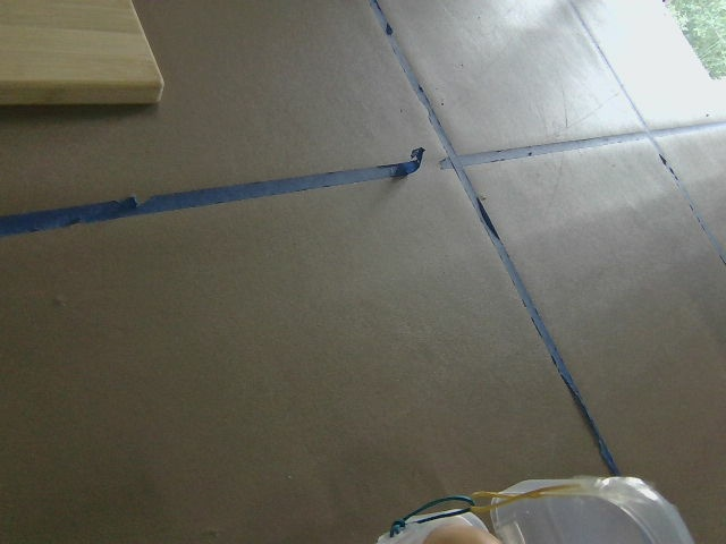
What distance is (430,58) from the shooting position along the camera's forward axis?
1.601ft

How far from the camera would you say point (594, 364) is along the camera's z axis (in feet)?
1.443

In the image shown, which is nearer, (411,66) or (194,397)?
(194,397)

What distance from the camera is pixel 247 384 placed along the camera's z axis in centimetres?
27.4

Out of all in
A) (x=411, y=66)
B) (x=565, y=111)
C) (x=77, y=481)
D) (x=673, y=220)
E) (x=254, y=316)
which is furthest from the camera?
(x=673, y=220)

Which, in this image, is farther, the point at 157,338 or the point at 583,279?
the point at 583,279

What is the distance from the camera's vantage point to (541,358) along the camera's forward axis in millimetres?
406

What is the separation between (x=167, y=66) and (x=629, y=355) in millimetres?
437

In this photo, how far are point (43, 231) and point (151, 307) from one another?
6.0 cm

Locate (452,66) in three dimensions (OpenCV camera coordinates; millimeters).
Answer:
(84, -199, 502)

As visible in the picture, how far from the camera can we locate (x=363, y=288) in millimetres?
340

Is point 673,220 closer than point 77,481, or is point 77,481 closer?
point 77,481

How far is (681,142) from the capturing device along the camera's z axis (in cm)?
75.6

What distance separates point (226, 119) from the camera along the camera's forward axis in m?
0.333

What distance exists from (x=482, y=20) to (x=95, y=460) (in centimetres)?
55.4

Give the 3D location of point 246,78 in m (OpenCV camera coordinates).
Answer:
(-0.079, -0.133, 0.356)

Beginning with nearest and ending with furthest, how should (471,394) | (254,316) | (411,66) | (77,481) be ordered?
(77,481), (254,316), (471,394), (411,66)

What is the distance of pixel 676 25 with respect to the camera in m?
0.996

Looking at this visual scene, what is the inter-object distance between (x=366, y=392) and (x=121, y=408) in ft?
0.436

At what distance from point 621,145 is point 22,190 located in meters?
0.626

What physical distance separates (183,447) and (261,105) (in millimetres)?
222

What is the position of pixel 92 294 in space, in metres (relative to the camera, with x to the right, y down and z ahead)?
(-0.129, 0.009, 0.250)

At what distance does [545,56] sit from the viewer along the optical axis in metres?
0.623
